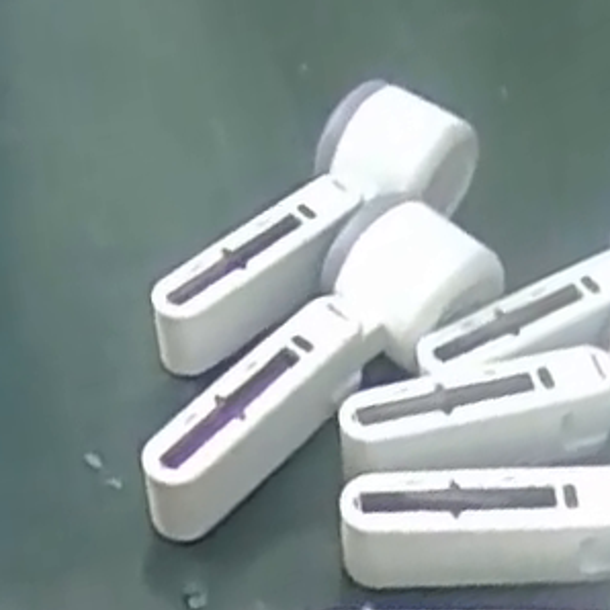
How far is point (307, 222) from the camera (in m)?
0.52
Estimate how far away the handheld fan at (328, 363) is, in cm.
49.4
